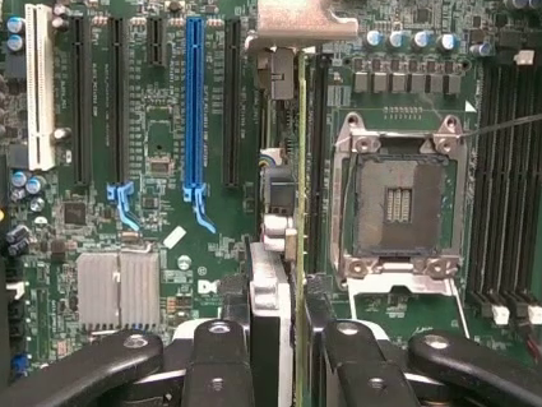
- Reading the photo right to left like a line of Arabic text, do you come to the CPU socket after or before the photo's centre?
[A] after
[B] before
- [B]
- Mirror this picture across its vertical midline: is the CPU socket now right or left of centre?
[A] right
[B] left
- [B]
